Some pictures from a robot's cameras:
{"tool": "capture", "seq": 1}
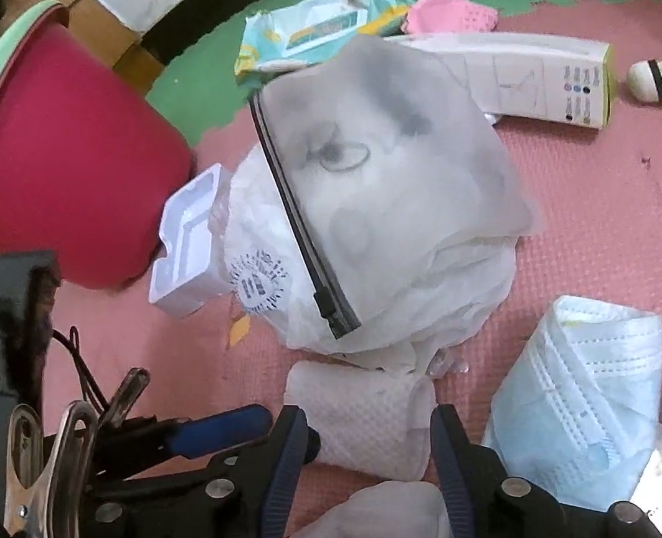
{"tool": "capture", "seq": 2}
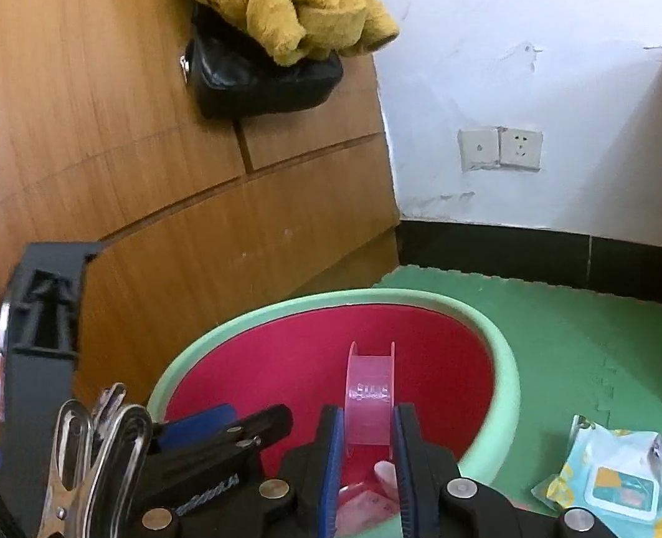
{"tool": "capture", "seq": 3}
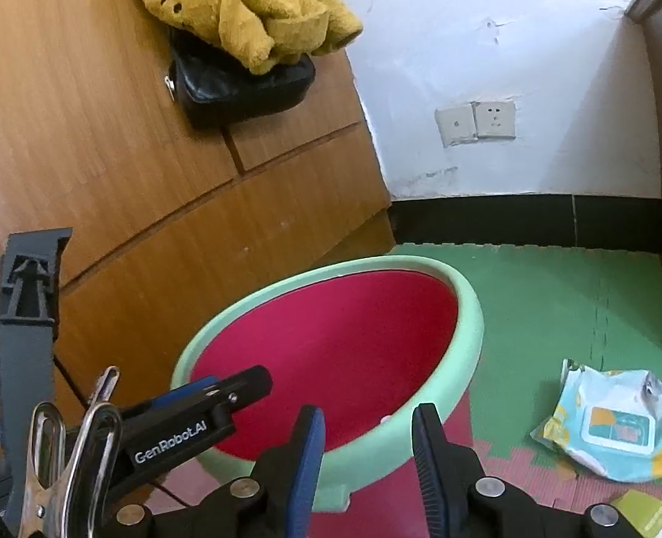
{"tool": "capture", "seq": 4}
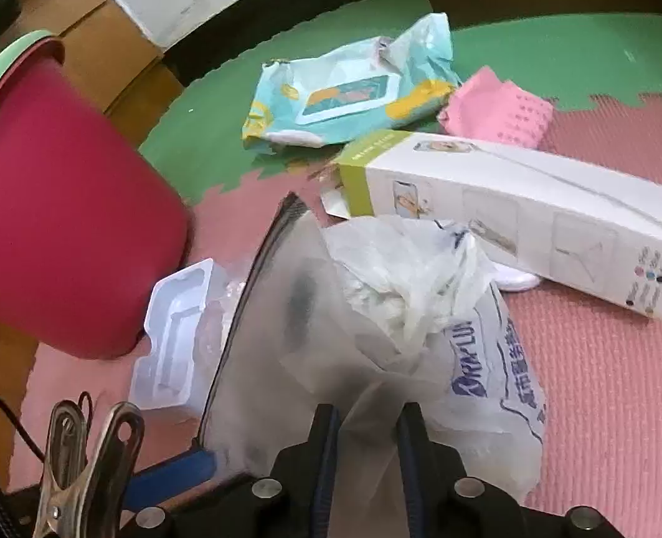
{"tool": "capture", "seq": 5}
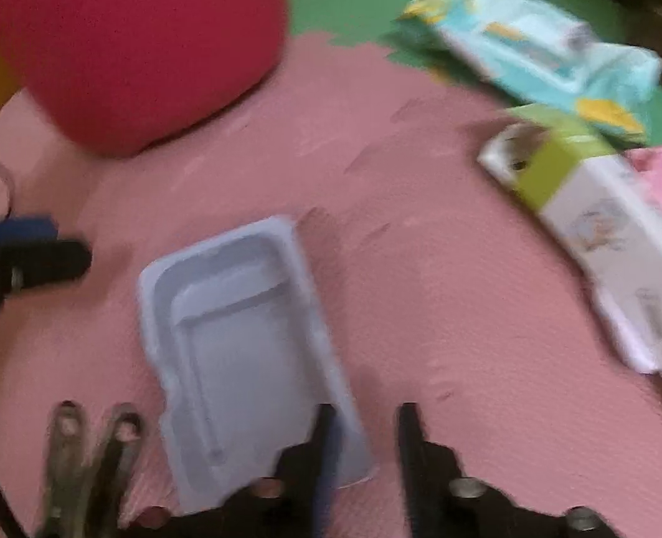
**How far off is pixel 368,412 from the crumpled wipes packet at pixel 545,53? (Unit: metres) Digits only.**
0.296

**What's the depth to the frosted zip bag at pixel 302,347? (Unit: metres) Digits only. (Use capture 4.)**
0.131

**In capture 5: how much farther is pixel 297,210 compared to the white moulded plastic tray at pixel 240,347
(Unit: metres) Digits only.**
0.035

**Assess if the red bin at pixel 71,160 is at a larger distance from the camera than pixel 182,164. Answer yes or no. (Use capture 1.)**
No

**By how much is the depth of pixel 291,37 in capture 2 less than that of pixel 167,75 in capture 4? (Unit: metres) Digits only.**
0.488

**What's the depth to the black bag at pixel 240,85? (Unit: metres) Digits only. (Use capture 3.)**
0.488

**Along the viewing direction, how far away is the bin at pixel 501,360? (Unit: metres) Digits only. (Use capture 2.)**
0.197

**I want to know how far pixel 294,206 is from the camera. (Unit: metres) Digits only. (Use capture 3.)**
0.724

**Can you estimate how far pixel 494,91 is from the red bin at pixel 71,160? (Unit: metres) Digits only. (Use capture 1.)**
0.309

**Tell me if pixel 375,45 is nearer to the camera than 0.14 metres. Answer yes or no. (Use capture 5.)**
No

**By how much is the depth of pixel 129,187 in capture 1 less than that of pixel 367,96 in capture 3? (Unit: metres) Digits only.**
0.572

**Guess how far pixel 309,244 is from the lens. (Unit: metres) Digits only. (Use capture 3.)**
0.757

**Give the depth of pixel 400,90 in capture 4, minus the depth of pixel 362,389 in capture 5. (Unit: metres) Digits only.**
0.141

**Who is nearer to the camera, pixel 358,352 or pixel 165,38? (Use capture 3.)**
pixel 358,352

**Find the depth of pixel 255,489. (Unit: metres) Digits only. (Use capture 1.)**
0.075

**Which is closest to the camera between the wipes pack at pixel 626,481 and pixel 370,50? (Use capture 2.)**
wipes pack at pixel 626,481

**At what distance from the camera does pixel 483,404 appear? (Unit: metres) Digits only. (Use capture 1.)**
0.149

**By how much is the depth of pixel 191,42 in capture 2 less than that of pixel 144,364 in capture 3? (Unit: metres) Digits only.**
0.072

